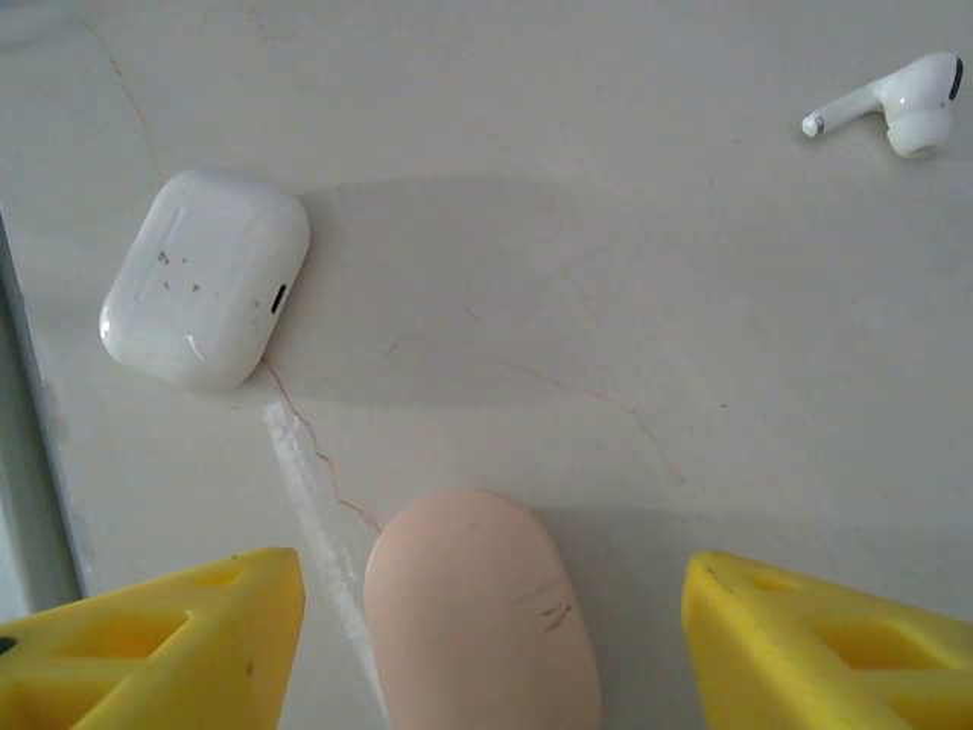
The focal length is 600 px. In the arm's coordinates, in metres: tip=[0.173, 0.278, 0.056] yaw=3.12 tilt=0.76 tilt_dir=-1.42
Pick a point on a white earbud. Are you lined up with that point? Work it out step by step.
White earbud: at (917, 95)
Where the gripper would land if it went straight down: (508, 571)
Offset right in the image ≈ 0.095 m
Offset up in the image ≈ 0.105 m
Image right, in the arm's axes = (cos(yaw), sin(yaw)) = (cos(3.12), sin(3.12)) = (-1.000, 0.022)
Image up, in the arm's axes = (-sin(yaw), cos(yaw)) = (-0.022, -1.000)
Move = offset right × image right + offset up × image up = 0.095 × (-1.000, 0.022) + 0.105 × (-0.022, -1.000) = (-0.097, -0.103) m
Goal = tip + move = (0.173, 0.278) + (-0.097, -0.103) = (0.076, 0.175) m
Length of the move = √((-0.097)² + (-0.103)²) = 0.141 m
Lined up (within 0.02 m)? 0.141 ≥ 0.02, so no
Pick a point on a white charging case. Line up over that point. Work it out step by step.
White charging case: at (193, 303)
Where the gripper would land if it went straight down: (508, 571)
Offset right in the image ≈ -0.080 m
Offset up in the image ≈ 0.062 m
Image right, in the arm's axes = (cos(yaw), sin(yaw)) = (cos(3.12), sin(3.12)) = (-1.000, 0.022)
Image up, in the arm's axes = (-sin(yaw), cos(yaw)) = (-0.022, -1.000)
Move = offset right × image right + offset up × image up = -0.080 × (-1.000, 0.022) + 0.062 × (-0.022, -1.000) = (0.079, -0.064) m
Goal = tip + move = (0.173, 0.278) + (0.079, -0.064) = (0.252, 0.214) m
Length of the move = √(0.079² + (-0.064)²) = 0.102 m
Already lined up (within 0.02 m)? 0.102 ≥ 0.02, so no
